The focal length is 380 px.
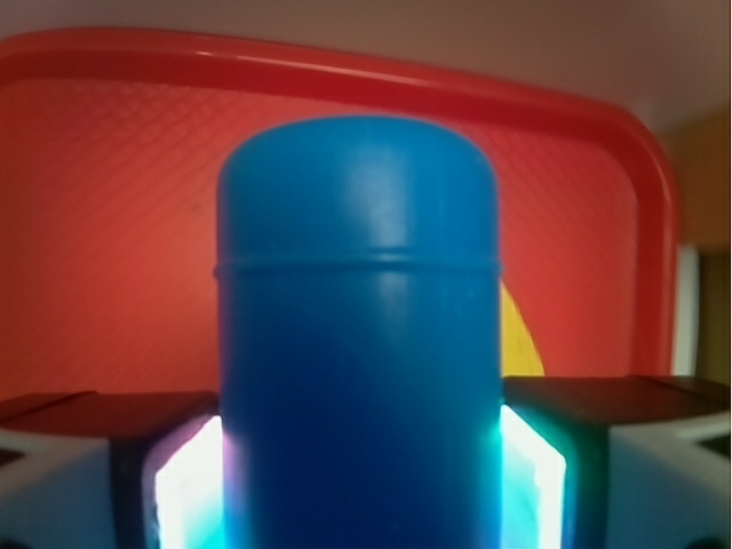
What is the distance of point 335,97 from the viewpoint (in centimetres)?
19.0

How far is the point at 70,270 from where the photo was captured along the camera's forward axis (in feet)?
0.549

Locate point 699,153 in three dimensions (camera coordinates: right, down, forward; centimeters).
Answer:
(20.8, -7.5, 20.0)

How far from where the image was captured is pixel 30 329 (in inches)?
6.47

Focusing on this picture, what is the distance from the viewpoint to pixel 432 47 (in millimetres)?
189

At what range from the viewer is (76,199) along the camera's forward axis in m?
0.168

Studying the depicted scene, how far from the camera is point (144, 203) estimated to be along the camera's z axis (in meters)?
0.173

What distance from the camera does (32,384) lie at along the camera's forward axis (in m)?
0.165

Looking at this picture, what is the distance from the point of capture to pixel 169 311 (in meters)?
0.175

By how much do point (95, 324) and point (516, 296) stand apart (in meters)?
0.213

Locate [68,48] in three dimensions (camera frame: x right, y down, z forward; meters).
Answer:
(-0.129, -0.107, 0.158)

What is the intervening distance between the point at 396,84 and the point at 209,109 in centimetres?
9.3

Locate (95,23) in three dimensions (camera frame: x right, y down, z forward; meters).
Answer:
(-0.118, -0.120, 0.161)

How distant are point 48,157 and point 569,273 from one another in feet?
0.904

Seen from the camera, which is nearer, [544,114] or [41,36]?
[41,36]

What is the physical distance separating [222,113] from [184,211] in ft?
0.167

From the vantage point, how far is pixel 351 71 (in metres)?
0.184

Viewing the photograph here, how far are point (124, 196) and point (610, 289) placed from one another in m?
0.267
